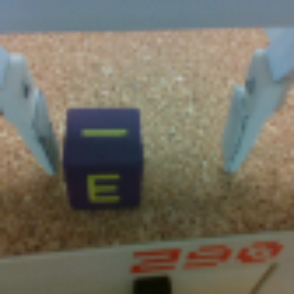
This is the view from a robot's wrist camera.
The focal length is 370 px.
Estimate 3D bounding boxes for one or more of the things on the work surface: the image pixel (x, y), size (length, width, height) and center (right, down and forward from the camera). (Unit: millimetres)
dark purple cube: [103, 155]; [34, 34, 37]; [-20, 7, 177] mm

